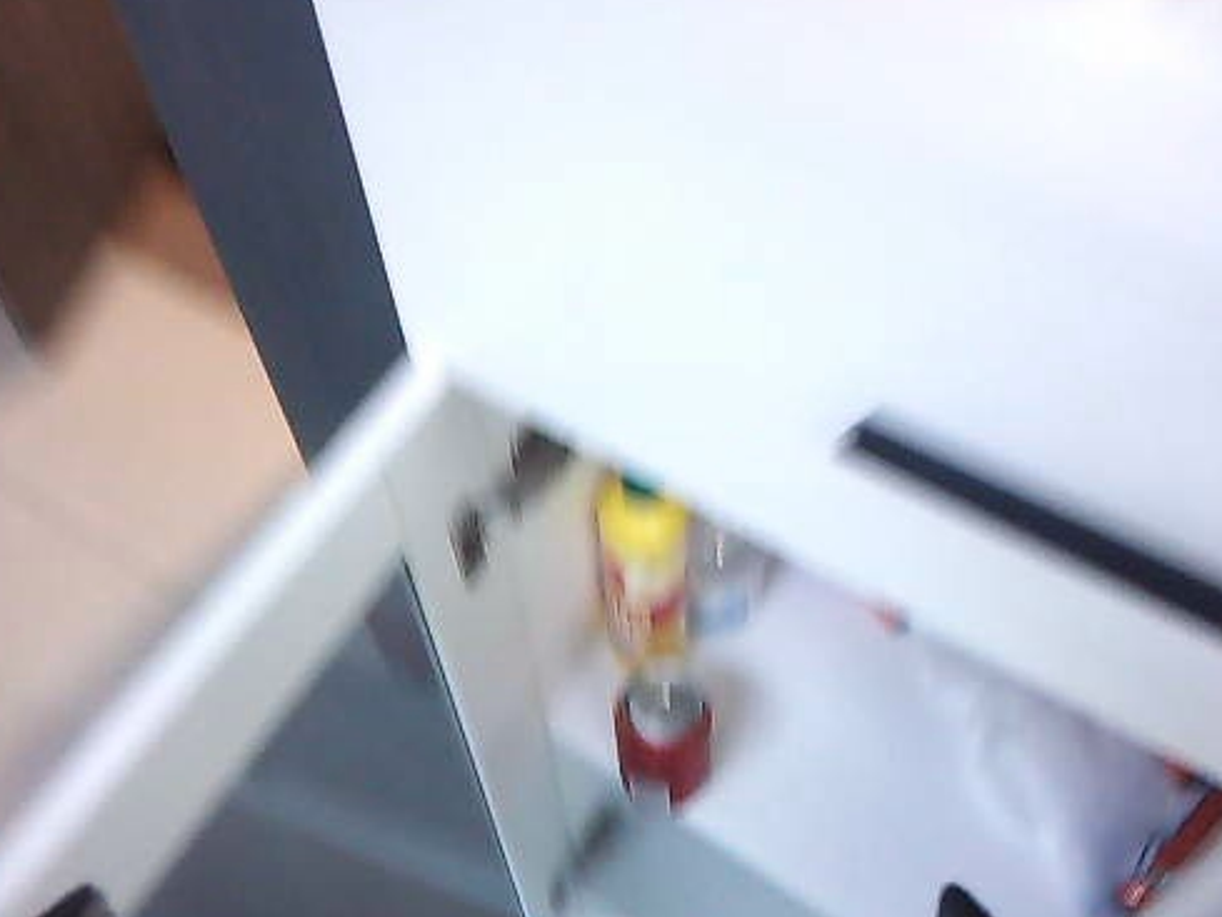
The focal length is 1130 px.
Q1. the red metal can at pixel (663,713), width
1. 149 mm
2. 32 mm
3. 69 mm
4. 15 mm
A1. 3

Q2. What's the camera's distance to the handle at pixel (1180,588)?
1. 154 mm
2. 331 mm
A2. 2

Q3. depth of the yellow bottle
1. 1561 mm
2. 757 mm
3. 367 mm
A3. 2

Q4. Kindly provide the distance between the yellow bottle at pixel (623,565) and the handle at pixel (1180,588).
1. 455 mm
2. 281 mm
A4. 1

